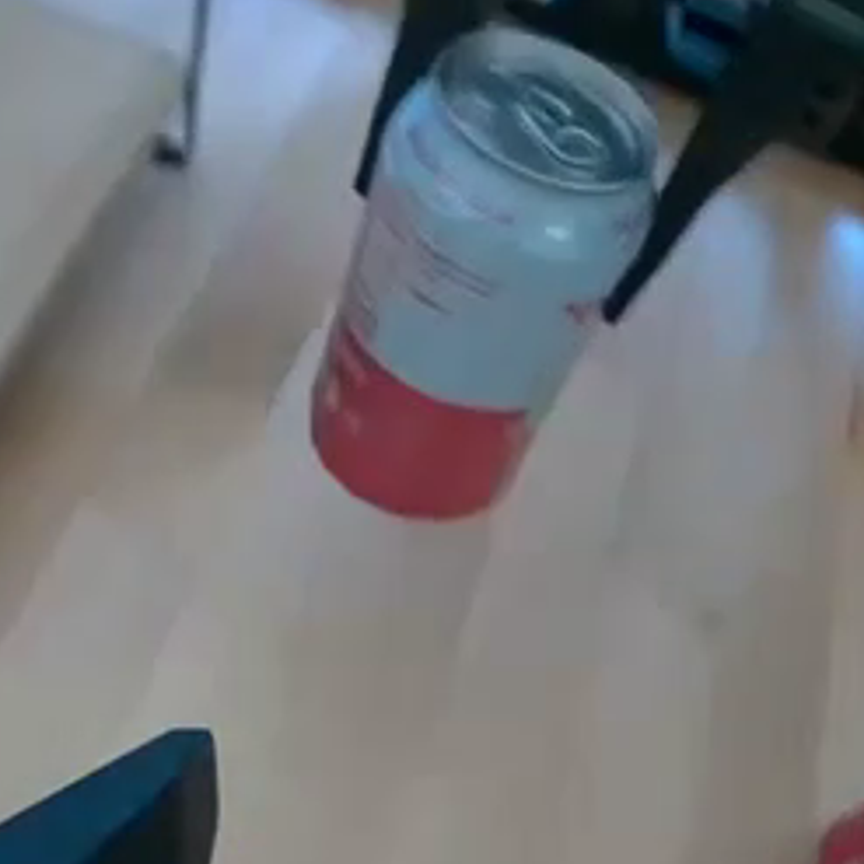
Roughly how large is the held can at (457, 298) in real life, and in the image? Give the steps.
Physical span ≈ 13.5 cm
Edges: (360, 493), (579, 55)
Span in pixels = √((579 − 360)² + (493 − 55)²) = 490 px
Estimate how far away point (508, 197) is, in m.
0.255
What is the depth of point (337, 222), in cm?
48.5
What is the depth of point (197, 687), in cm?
36.9
